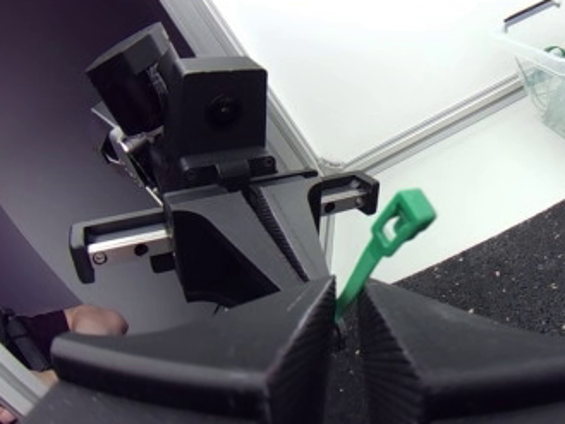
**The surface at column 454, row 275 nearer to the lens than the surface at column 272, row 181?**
no

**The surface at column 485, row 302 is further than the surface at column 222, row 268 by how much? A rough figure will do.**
18 centimetres

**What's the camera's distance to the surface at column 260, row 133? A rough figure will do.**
20 centimetres

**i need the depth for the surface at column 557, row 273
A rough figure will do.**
32 centimetres

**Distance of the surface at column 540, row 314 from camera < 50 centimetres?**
yes

